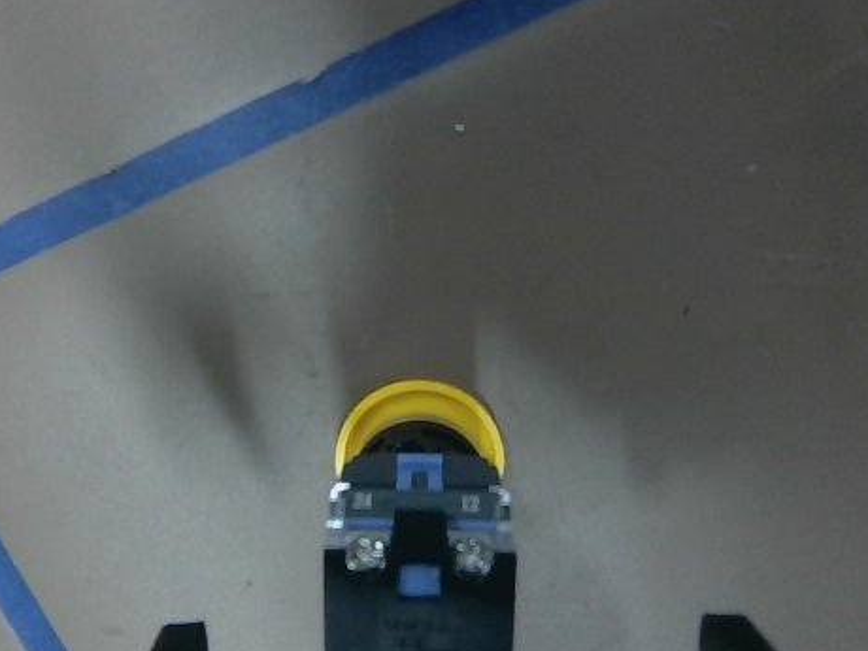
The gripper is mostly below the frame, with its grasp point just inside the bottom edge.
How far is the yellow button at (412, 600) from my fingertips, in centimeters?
around 2 cm
